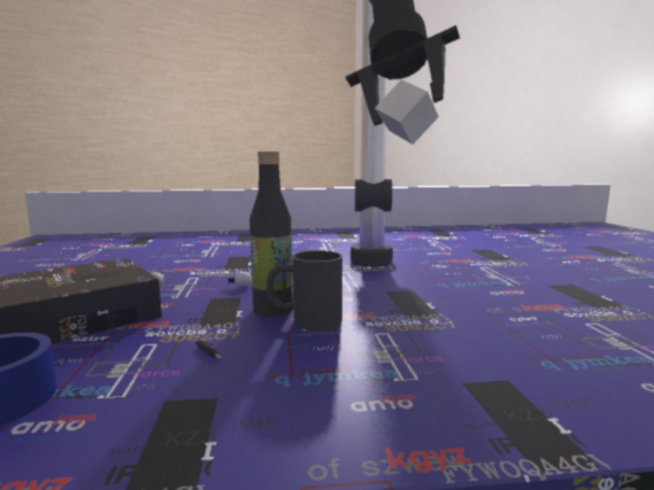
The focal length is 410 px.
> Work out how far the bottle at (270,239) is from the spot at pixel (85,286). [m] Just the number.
0.252
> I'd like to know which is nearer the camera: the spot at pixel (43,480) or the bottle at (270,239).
spot at pixel (43,480)
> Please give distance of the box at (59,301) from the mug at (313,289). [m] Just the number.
0.313
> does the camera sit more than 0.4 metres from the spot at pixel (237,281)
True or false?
true
